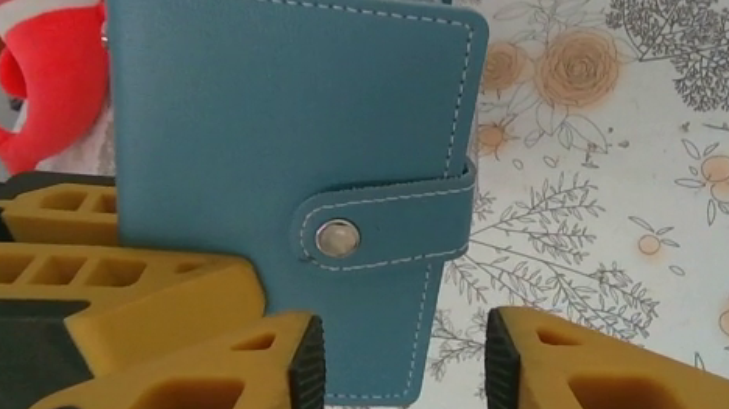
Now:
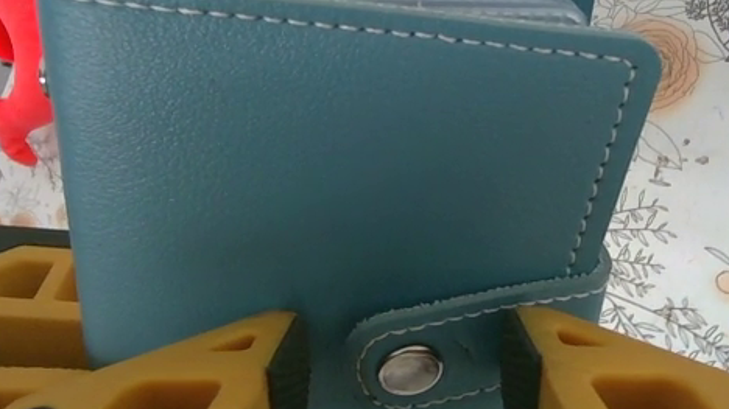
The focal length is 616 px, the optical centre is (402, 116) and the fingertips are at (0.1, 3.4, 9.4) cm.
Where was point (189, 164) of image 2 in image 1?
[196, 87]
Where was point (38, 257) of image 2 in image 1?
[77, 189]
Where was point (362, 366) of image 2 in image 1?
[304, 232]
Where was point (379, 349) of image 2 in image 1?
[315, 220]
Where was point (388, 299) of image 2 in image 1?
[323, 185]
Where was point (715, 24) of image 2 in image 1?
[630, 31]
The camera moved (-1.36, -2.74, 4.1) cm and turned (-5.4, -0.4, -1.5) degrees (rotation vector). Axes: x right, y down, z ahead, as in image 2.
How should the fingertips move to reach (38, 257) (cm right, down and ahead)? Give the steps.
Same point in image 1: (77, 189)
Lens distortion: small
With the camera's turn undone = (77, 189) rotated by (5.4, 0.4, 1.5) degrees = (83, 122)
Shift in y = 122 - 257 = -135 px
Pixels from centre = 122 - 116 = 6 px
Depth = (focal length * move down - pixels from centre * move ahead) / shift = (616 * (-2.74) - 6 * 4.1) / (-135) = (-1687.84 - 24.6) / (-135) = -1712.44 / (-135) = 12.7 cm
Right of the camera = (x - centre x) * depth / focal length = (38 - 402) * 12.7 / 616 = -7.5 cm
Down from the camera = (y - centre y) * depth / focal length = (257 - 116) * 12.7 / 616 = 2.9 cm
From the fingertips = (right, down, depth) - fingertips = (-7.5, 2.9, 12.7) - (0.1, 3.4, 9.4) = (-7.6, -0.5, 3.3) cm
Is that point where the fingertips would close? no
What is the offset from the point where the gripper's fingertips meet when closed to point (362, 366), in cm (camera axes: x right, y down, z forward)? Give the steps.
Same point in image 1: (304, 232)
Lens distortion: small
With the camera's turn undone = (304, 232) rotated by (5.4, 0.4, 1.5) degrees = (307, 170)
Shift in y = 170 - 366 = -196 px
Pixels from centre = 170 - 116 = 54 px
Depth = (focal length * move down - pixels from centre * move ahead) / shift = (616 * (-2.74) - 54 * 4.1) / (-196) = (-1687.84 - 221.4) / (-196) = -1909.24 / (-196) = 9.7 cm
Right of the camera = (x - centre x) * depth / focal length = (362 - 402) * 9.7 / 616 = -0.6 cm
Down from the camera = (y - centre y) * depth / focal length = (366 - 116) * 9.7 / 616 = 3.9 cm
From the fingertips = (right, down, depth) - fingertips = (-0.6, 3.9, 9.7) - (0.1, 3.4, 9.4) = (-0.7, 0.5, 0.3) cm
Is that point where the fingertips would close? yes
